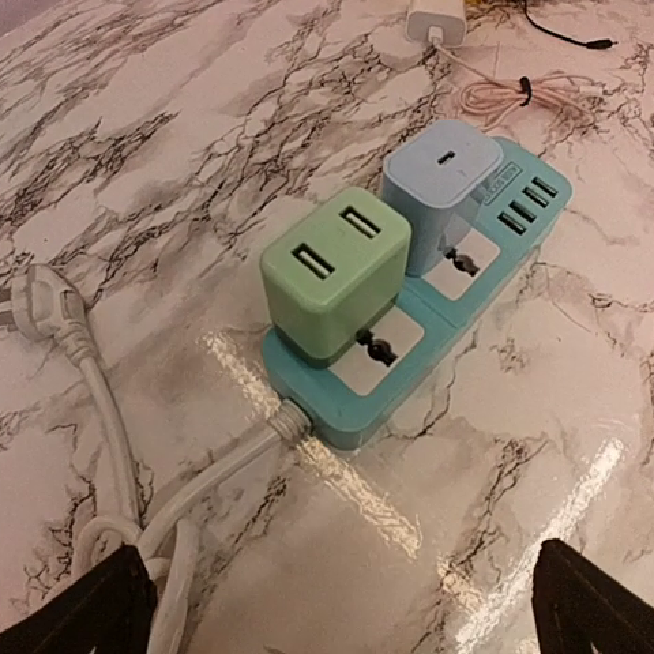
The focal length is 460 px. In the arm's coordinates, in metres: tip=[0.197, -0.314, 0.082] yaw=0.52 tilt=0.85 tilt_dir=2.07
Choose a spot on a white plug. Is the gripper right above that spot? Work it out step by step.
White plug: pixel (432, 19)
Spot straight below the gripper: (338, 558)
Offset right in the picture ≈ 0.068 m
Offset up in the picture ≈ 0.315 m
Picture right, in the arm's axes = (cos(yaw), sin(yaw)) = (cos(0.52), sin(0.52)) = (0.868, 0.497)
Picture up, in the arm's axes = (-sin(yaw), cos(yaw)) = (-0.497, 0.868)
Move = offset right × picture right + offset up × picture up = 0.068 × (0.868, 0.497) + 0.315 × (-0.497, 0.868) = (-0.098, 0.307) m
Target = tip + move = (0.197, -0.314) + (-0.098, 0.307) = (0.099, -0.007) m
Length of the move = √((-0.098)² + 0.307²) = 0.322 m
Lined up (within 0.02 m)? 0.322 ≥ 0.02, so no
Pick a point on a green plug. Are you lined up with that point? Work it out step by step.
Green plug: pixel (333, 273)
Spot straight below the gripper: (338, 558)
Offset right in the picture ≈ -0.001 m
Offset up in the picture ≈ 0.073 m
Picture right, in the arm's axes = (cos(yaw), sin(yaw)) = (cos(0.52), sin(0.52)) = (0.868, 0.497)
Picture up, in the arm's axes = (-sin(yaw), cos(yaw)) = (-0.497, 0.868)
Move = offset right × picture right + offset up × picture up = -0.001 × (0.868, 0.497) + 0.073 × (-0.497, 0.868) = (-0.037, 0.063) m
Target = tip + move = (0.197, -0.314) + (-0.037, 0.063) = (0.160, -0.251) m
Length of the move = √((-0.037)² + 0.063²) = 0.073 m
Lined up (within 0.02 m)? 0.073 ≥ 0.02, so no
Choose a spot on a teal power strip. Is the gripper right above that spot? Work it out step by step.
Teal power strip: pixel (350, 395)
Spot straight below the gripper: (338, 558)
Offset right in the picture ≈ 0.004 m
Offset up in the picture ≈ 0.054 m
Picture right, in the arm's axes = (cos(yaw), sin(yaw)) = (cos(0.52), sin(0.52)) = (0.868, 0.497)
Picture up, in the arm's axes = (-sin(yaw), cos(yaw)) = (-0.497, 0.868)
Move = offset right × picture right + offset up × picture up = 0.004 × (0.868, 0.497) + 0.054 × (-0.497, 0.868) = (-0.023, 0.049) m
Target = tip + move = (0.197, -0.314) + (-0.023, 0.049) = (0.174, -0.265) m
Length of the move = √((-0.023)² + 0.049²) = 0.054 m
Lined up (within 0.02 m)? 0.054 ≥ 0.02, so no
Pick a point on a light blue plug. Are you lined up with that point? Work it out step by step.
Light blue plug: pixel (432, 173)
Spot straight below the gripper: (338, 558)
Offset right in the picture ≈ 0.030 m
Offset up in the picture ≈ 0.111 m
Picture right, in the arm's axes = (cos(yaw), sin(yaw)) = (cos(0.52), sin(0.52)) = (0.868, 0.497)
Picture up, in the arm's axes = (-sin(yaw), cos(yaw)) = (-0.497, 0.868)
Move = offset right × picture right + offset up × picture up = 0.030 × (0.868, 0.497) + 0.111 × (-0.497, 0.868) = (-0.029, 0.111) m
Target = tip + move = (0.197, -0.314) + (-0.029, 0.111) = (0.168, -0.203) m
Length of the move = √((-0.029)² + 0.111²) = 0.115 m
Lined up (within 0.02 m)? 0.115 ≥ 0.02, so no
